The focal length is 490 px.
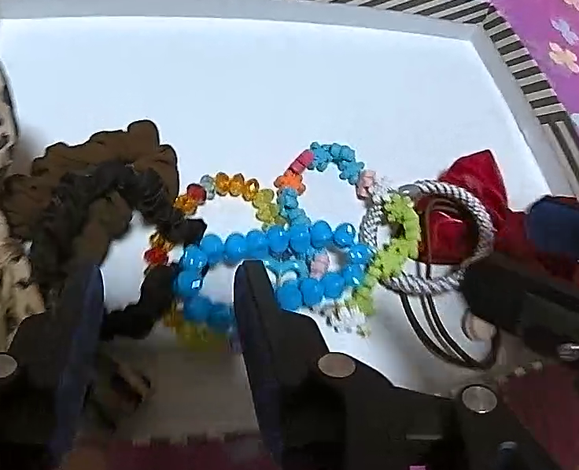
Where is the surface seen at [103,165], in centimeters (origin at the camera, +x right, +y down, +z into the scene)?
(-6.6, -2.4, 16.3)

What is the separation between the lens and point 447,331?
204 mm

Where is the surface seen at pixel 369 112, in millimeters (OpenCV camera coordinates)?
(45, -64, 253)

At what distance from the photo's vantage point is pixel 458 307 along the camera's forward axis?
211mm

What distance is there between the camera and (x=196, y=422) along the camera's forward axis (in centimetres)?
16.0

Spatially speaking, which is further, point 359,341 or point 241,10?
point 241,10

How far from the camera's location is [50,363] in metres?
0.077

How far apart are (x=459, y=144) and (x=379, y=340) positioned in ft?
0.421

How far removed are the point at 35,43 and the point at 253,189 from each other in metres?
0.143

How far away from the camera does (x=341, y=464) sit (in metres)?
0.067

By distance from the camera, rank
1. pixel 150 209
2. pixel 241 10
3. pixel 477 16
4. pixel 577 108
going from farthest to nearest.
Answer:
pixel 577 108 → pixel 477 16 → pixel 241 10 → pixel 150 209

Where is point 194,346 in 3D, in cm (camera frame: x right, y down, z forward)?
(-3.3, 4.2, 17.3)

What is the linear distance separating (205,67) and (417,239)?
0.137m

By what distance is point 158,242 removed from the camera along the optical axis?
7.12 inches

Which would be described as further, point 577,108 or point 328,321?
point 577,108

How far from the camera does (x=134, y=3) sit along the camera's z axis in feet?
0.771

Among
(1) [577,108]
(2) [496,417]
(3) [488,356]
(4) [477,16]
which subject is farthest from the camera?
(1) [577,108]

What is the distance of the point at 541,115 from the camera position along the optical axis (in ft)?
0.877

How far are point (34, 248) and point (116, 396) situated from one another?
0.057 m

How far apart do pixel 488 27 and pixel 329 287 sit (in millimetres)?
231

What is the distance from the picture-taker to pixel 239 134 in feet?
0.734

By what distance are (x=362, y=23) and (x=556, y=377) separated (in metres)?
0.235

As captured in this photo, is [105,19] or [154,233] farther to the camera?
[105,19]
